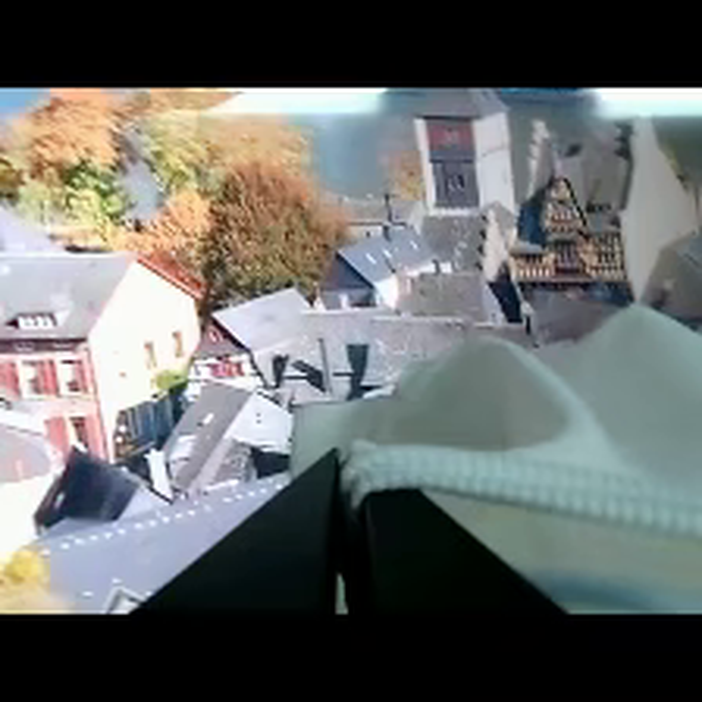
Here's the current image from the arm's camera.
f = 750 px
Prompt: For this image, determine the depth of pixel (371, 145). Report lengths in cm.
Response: 42.3 cm

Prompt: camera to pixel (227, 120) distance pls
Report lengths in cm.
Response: 39.3 cm

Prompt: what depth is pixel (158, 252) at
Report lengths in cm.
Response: 38.4 cm

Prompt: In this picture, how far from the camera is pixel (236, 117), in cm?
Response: 39.5 cm

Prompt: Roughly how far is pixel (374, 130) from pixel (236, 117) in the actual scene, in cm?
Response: 8.0 cm

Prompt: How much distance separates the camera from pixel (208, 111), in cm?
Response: 38.9 cm

